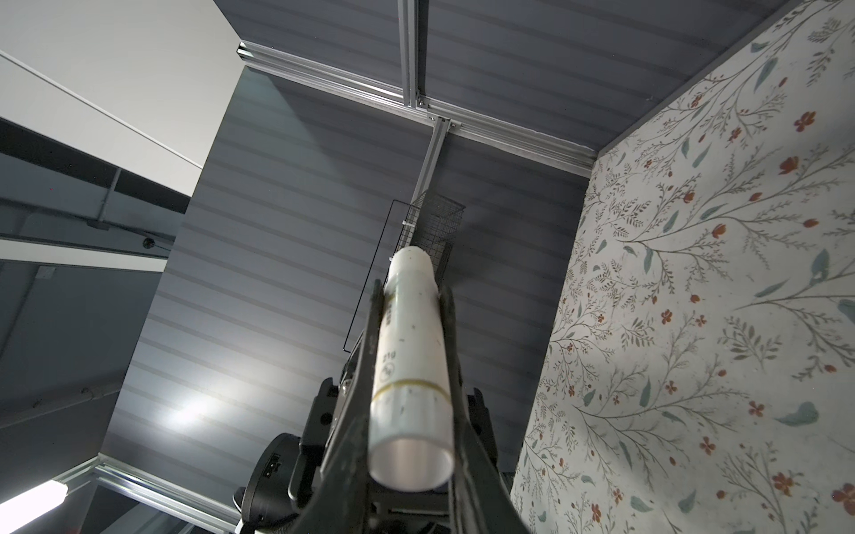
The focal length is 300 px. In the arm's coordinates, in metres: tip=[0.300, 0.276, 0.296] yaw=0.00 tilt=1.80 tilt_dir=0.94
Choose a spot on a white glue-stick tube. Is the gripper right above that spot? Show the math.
White glue-stick tube: at (411, 427)
Spot straight below the gripper: right of the image
Gap right in the image ~ 0.007 m, ignoring height (the point only appears left of the landing spot because of the viewpoint)
Gap up in the image ~ -0.020 m
Image right, in the arm's axes = (cos(yaw), sin(yaw)) = (cos(0.00), sin(0.00)) = (1.000, 0.000)
Image up, in the arm's axes = (-sin(yaw), cos(yaw)) = (0.000, 1.000)
Move = gap right * image right + gap up * image up = 0.007 * (1.000, 0.000) + (-0.020) * (0.000, 1.000) = (0.007, -0.020) m
New position = tip + move = (0.300, 0.276) + (0.007, -0.020) = (0.307, 0.256) m
Length of the move = sqrt(0.007**2 + (-0.020)**2) = 0.021 m
Lined up (within 0.02 m)? 0.021 >= 0.02, so no
